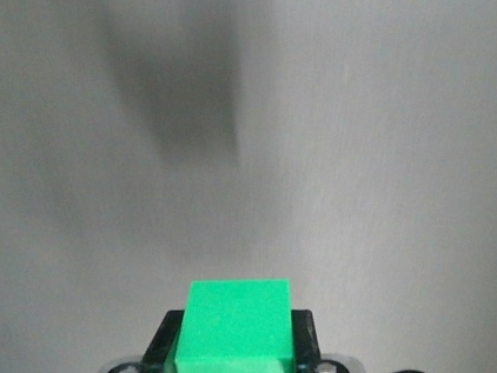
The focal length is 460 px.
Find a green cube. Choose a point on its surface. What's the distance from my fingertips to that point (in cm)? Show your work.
Where the fingertips would meet: at (240, 356), depth ≈ 16.4 cm
Green cube: at (238, 354), depth ≈ 12.8 cm
Forward = object depth - fingertip depth = 12.8 - 16.4 = -3.6 cm
Right of the fingertips ≈ 0.2 cm
Down from the fingertips ≈ -1.4 cm
Total distance = √(forward² + right² + down²) = √((-3.6)² + 0.2² + (-1.4)²) = 3.9 cm
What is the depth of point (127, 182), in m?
0.227
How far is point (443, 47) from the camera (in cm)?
20.1
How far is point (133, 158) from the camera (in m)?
0.220
